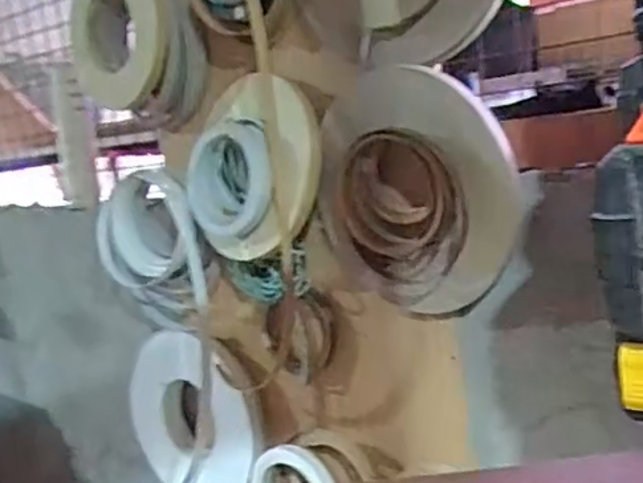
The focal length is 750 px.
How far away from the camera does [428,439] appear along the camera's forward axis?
1.157 metres

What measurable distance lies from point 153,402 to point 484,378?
2.297ft

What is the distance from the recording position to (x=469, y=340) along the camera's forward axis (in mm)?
1090

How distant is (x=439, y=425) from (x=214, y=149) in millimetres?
570

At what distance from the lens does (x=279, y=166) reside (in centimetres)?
112.4

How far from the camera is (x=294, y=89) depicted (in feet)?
3.597

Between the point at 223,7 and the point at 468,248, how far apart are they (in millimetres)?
539

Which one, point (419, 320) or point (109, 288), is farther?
point (109, 288)

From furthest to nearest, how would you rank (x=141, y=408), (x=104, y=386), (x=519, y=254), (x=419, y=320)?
(x=104, y=386) → (x=141, y=408) → (x=419, y=320) → (x=519, y=254)

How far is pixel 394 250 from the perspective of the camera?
1.075 m

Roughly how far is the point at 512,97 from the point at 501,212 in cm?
21.4

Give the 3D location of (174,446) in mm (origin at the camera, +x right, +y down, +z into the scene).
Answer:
(-296, 412, 1520)

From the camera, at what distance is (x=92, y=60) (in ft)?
4.374

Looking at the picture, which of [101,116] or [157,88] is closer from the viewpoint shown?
[157,88]

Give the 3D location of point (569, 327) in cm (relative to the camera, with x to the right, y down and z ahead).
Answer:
(34.3, 11.8, 102.0)

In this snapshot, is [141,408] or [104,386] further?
[104,386]

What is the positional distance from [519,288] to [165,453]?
84.1 centimetres

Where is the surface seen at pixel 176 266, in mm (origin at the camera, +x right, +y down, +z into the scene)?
(-248, 42, 1300)

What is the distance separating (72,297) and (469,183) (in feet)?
3.527

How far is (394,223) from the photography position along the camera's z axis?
3.484 ft

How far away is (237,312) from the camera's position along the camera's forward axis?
1357 millimetres

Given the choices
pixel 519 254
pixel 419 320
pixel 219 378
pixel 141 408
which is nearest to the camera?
pixel 519 254

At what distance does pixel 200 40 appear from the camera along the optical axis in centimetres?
128.4
